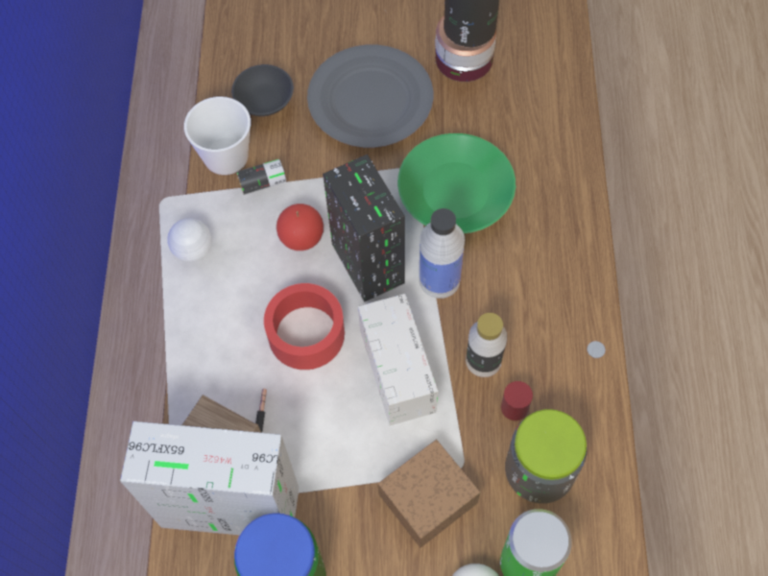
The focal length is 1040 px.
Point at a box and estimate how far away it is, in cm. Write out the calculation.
Position in the image: (428, 492)
Opposite edges: (396, 517), (460, 468)
Size in the image = sqrt((460 - 396)^2 + (517 - 468)^2) = 81 px
Physical size ≈ 9.2 cm
Distance from the camera = focal length * physical size / size in the image = 1040 * 9.2 / 81 = 118.1 cm
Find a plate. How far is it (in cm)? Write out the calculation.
Position in the image: (370, 95)
Opposite edges: (307, 96), (432, 96)
Size in the image = 432 - 307 = 125 px
Physical size ≈ 17.8 cm
Distance from the camera = focal length * physical size / size in the image = 1040 * 17.8 / 125 = 148.1 cm
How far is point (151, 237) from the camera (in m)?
2.237
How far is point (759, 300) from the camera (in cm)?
214.5
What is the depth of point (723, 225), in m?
2.225
